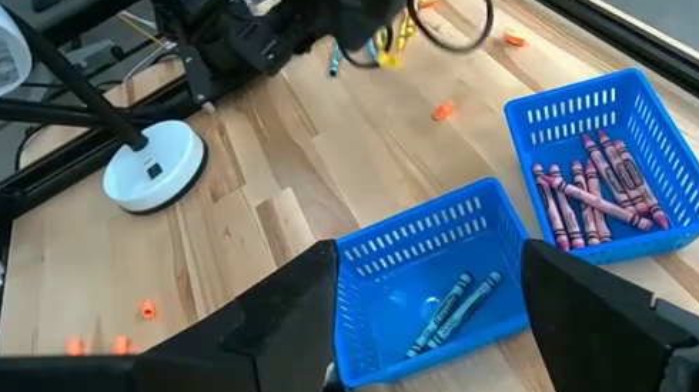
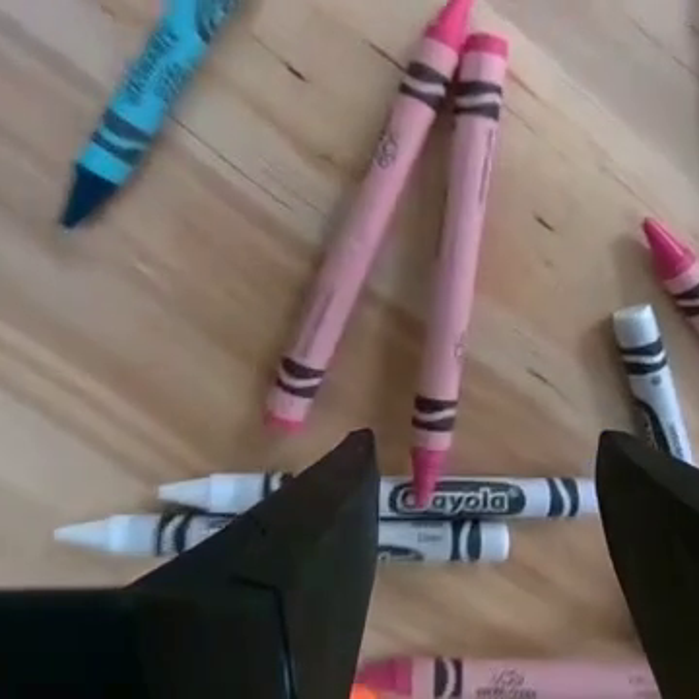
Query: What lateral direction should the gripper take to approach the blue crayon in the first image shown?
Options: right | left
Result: right
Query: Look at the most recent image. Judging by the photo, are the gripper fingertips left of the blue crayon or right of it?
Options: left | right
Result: right
